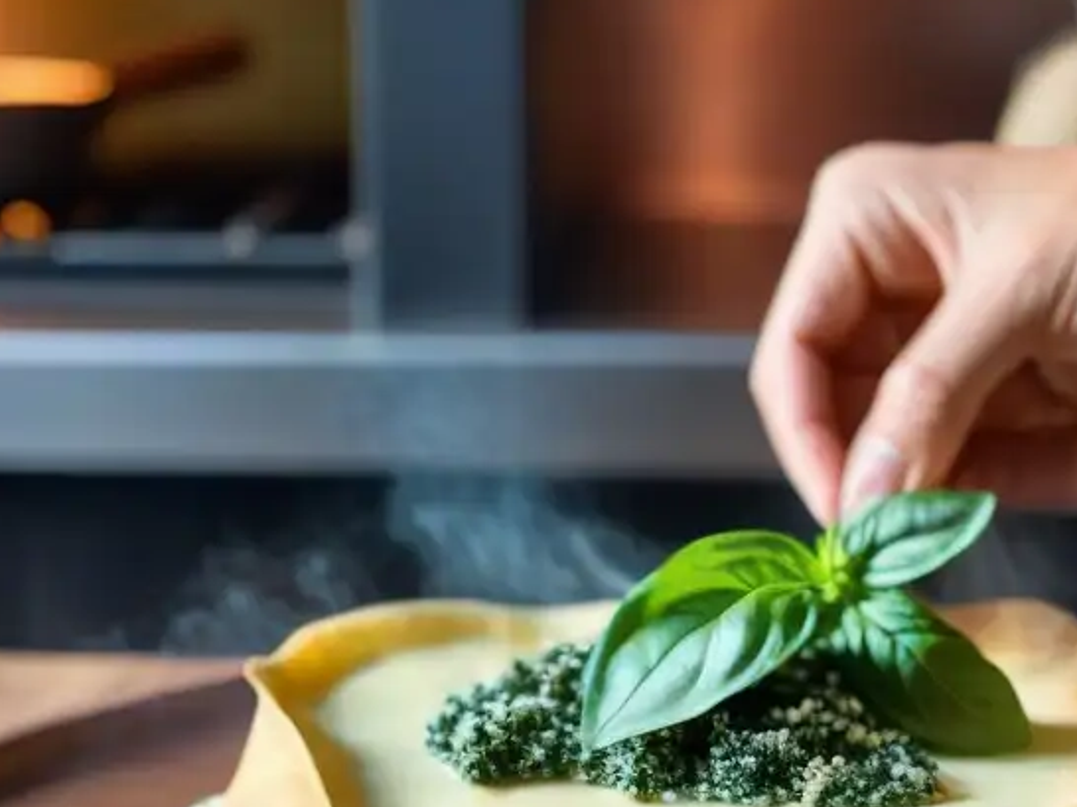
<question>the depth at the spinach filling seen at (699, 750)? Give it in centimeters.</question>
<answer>68.9</answer>
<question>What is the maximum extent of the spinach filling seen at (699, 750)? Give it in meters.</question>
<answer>0.094</answer>
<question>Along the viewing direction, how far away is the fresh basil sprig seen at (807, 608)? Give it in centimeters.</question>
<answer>69.6</answer>
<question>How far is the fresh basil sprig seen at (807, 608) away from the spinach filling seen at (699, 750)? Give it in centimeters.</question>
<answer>3.4</answer>
